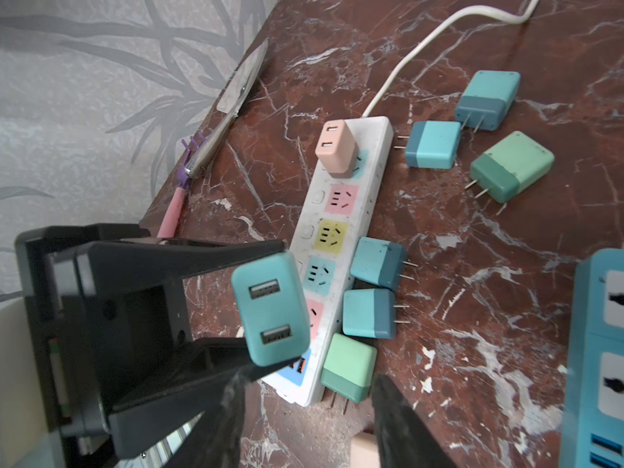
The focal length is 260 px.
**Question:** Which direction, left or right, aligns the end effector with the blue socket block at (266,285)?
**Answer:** Left for the blue socket block at (266,285).

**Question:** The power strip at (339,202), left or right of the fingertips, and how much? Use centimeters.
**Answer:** Probably 3.6 centimeters right.

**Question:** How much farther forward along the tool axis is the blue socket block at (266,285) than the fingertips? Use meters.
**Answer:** 0.025 meters or so.

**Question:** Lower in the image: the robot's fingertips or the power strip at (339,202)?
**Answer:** In the image, the robot's fingertips appear lower than the power strip at (339,202).

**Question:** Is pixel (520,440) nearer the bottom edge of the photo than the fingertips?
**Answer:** Yes.

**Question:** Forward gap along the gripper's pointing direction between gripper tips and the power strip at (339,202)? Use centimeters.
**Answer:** Estimated 22.3 centimeters.

